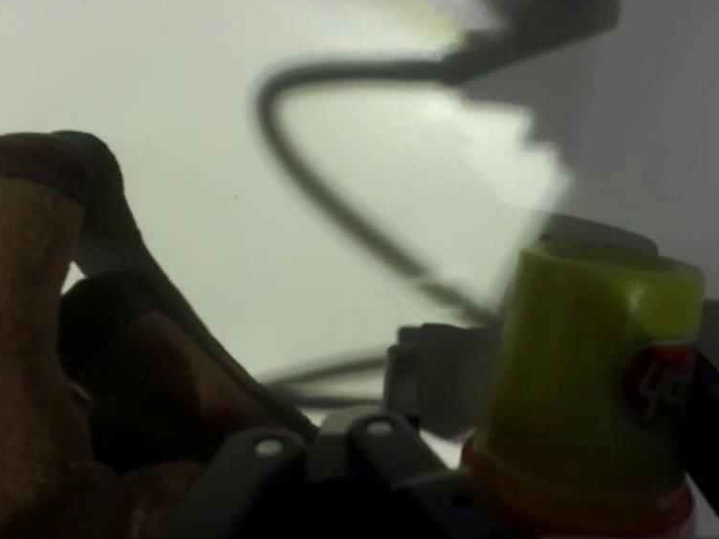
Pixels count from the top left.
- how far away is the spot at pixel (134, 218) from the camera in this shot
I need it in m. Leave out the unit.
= 0.199
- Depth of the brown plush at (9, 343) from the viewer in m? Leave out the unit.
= 0.159
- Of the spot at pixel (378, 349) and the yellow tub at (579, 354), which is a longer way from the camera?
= spot at pixel (378, 349)
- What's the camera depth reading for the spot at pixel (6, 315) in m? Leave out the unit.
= 0.162
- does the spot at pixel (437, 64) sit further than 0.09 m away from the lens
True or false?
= true
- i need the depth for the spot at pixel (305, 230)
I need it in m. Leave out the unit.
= 0.184
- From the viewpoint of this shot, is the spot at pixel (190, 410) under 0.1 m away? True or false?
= false
